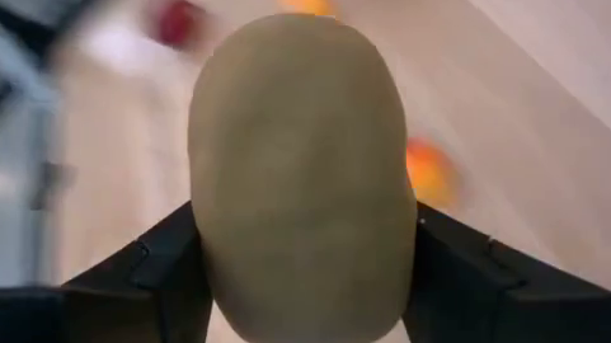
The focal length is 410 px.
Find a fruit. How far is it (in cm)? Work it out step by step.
Location: (302, 201)
Edge pixels: (192, 198), (405, 171)
Size in the image = √((405 - 192)² + (198 - 171)²) = 215 px
Physical size ≈ 4.2 cm
Distance = focal length × physical size / size in the image = 410 × 4.2 / 215 = 8.0 cm
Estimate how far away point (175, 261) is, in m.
0.067
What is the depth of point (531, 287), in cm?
5.8
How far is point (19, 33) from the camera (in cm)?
56.7
